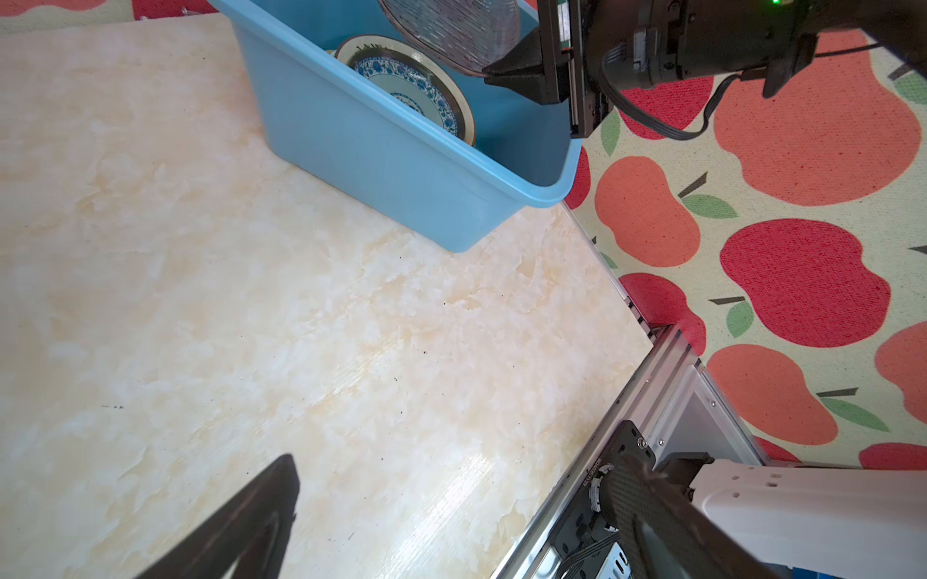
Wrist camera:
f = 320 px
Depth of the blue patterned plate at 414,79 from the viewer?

~0.425 meters.

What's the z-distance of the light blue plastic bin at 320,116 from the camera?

~0.289 meters.

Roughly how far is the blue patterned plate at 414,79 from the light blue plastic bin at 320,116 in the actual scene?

~0.187 meters.

